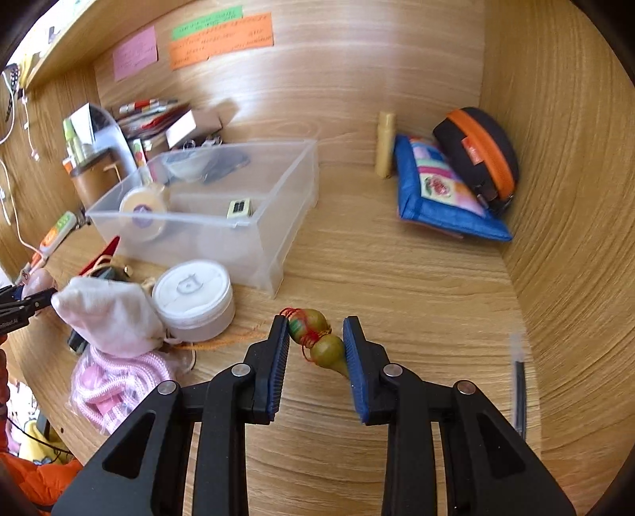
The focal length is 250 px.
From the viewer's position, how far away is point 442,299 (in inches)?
7.51

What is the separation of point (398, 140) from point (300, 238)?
21.2 centimetres

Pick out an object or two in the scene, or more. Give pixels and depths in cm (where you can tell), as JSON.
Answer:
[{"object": "white round tin", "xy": [193, 296], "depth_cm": 16.0}, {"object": "yellowish jar", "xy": [145, 214], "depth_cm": 16.9}, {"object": "small pale block", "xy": [238, 208], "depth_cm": 26.0}, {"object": "clear plastic bin", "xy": [278, 222]}, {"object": "small green-brown gourd charm", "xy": [318, 341], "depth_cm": 10.5}]

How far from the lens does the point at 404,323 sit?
178 mm

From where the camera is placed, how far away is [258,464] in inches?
4.17

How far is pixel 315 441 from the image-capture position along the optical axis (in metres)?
0.118

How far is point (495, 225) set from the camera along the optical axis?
19.8 centimetres

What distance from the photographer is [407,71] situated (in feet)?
0.858

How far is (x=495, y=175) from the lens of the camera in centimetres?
18.2

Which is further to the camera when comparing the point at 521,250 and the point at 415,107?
the point at 415,107

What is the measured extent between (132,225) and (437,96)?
41.9 cm

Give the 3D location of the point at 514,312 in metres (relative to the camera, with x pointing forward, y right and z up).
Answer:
(0.172, 0.185, -0.050)

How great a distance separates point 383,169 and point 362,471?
0.353 meters

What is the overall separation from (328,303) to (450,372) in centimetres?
11.1

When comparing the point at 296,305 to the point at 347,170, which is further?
the point at 347,170

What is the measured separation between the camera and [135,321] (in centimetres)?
11.6

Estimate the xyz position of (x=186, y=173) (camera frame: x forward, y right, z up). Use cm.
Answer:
(32.4, -19.9, 13.1)
